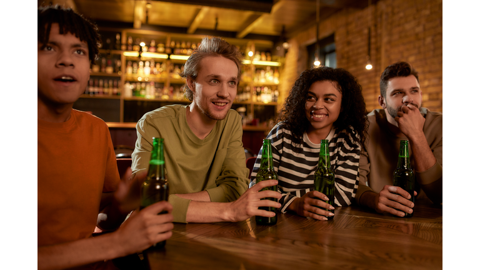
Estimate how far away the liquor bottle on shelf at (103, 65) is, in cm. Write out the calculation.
Edge pixels: (104, 56), (102, 72)
Real size ≈ 28.4 cm
Apparent size = sqrt((104 - 102)^2 + (72 - 56)^2) = 16 px
Focal length ≈ 310 px
Distance from the camera = focal length * real size / apparent size = 310 * 28.4 / 16 = 550.2 cm
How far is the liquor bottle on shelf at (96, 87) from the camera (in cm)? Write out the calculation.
Edge pixels: (96, 78), (96, 94)
Real size ≈ 28.6 cm
Apparent size = 94 - 78 = 16 px
Distance from the camera = focal length * real size / apparent size = 310 * 28.6 / 16 = 554.1 cm
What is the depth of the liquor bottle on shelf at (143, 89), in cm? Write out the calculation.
Edge pixels: (143, 82), (142, 97)
Real size ≈ 28.2 cm
Apparent size = sqrt((143 - 142)^2 + (97 - 82)^2) = 15 px
Distance from the camera = focal length * real size / apparent size = 310 * 28.2 / 15 = 582.8 cm
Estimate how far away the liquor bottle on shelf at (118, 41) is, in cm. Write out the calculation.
Edge pixels: (117, 33), (117, 49)
Real size ≈ 30.7 cm
Apparent size = 49 - 33 = 16 px
Distance from the camera = focal length * real size / apparent size = 310 * 30.7 / 16 = 594.8 cm
